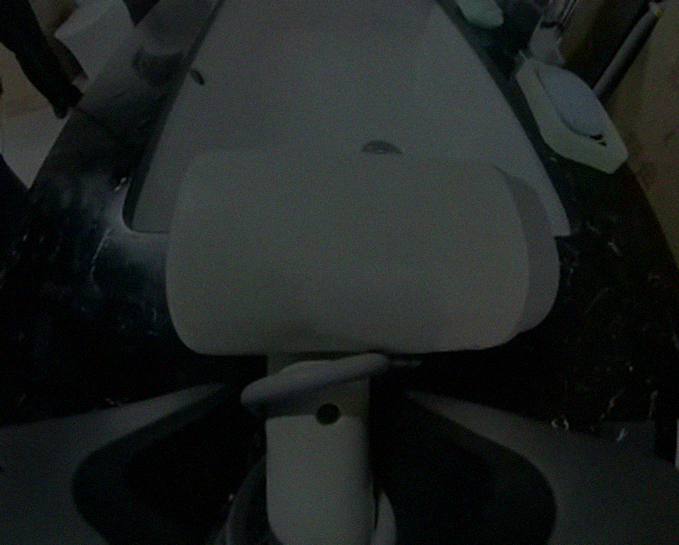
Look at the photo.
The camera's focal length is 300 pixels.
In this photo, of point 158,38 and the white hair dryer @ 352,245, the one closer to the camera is the white hair dryer @ 352,245.
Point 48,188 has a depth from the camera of 14.5 centimetres.
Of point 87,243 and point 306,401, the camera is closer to point 306,401.
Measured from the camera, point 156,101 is 18.5 centimetres away.
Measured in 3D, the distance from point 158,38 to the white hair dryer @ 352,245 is 32.7 centimetres.
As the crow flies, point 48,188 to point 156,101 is 10.4 centimetres.
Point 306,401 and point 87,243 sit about 15.3 centimetres from each other.
